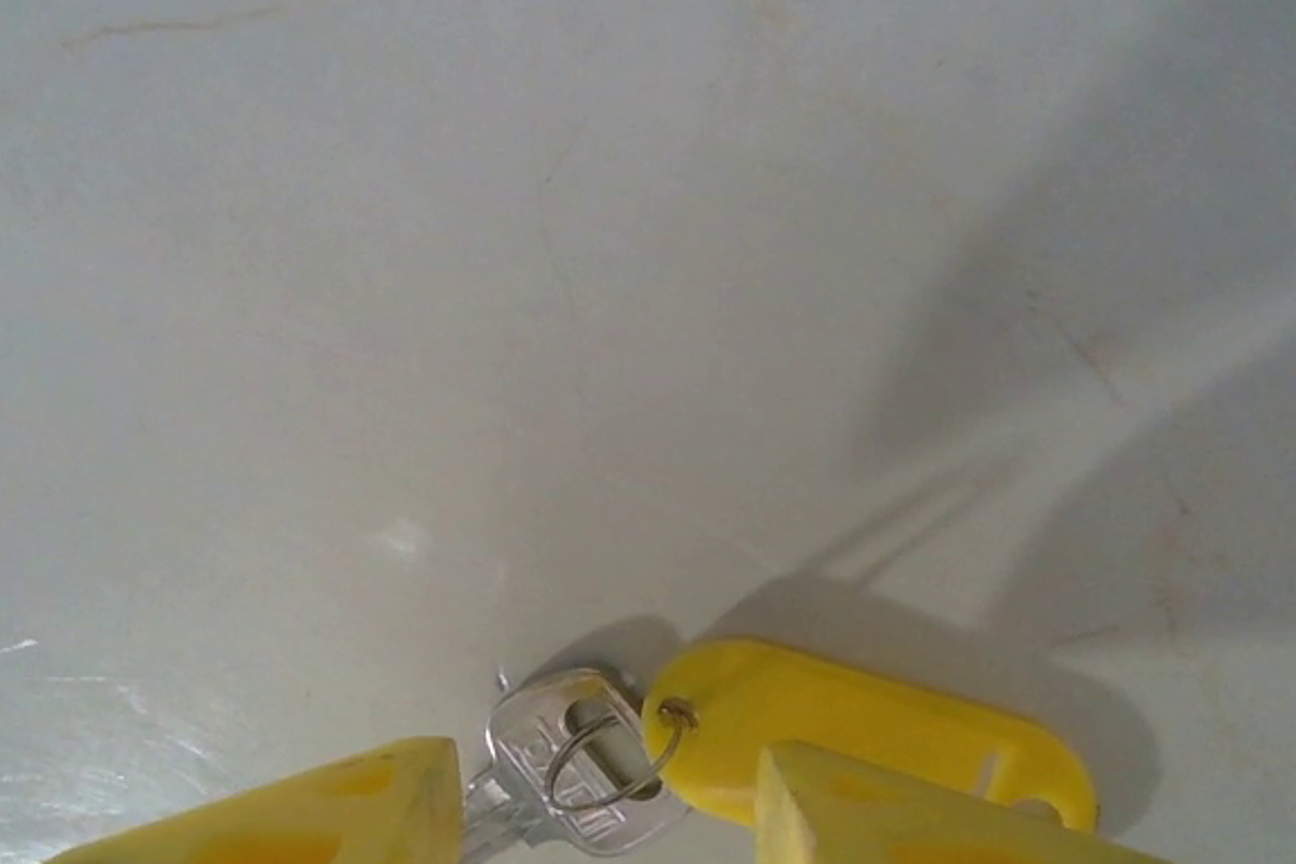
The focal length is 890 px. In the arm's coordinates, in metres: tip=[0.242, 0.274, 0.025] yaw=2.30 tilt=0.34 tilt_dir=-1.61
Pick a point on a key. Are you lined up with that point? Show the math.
Key: at (556, 793)
Spot straight below the gripper: (631, 731)
Error right in the picture: about -0.009 m
Error up in the picture: about -0.010 m
Picture right, in the arm's axes = (cos(yaw), sin(yaw)) = (cos(2.30), sin(2.30)) = (-0.666, 0.746)
Picture up, in the arm's axes = (-sin(yaw), cos(yaw)) = (-0.746, -0.666)
Move = error right * picture right + error up * picture up = -0.009 * (-0.666, 0.746) + (-0.010) * (-0.746, -0.666) = (0.013, 0.000) m
Goal = tip + move = (0.242, 0.274) + (0.013, 0.000) = (0.255, 0.274) m
Distance to move = sqrt(0.013^2 + 0.000^2) = 0.013 m
Lined up (within 0.02 m)? 0.013 < 0.02, so yes
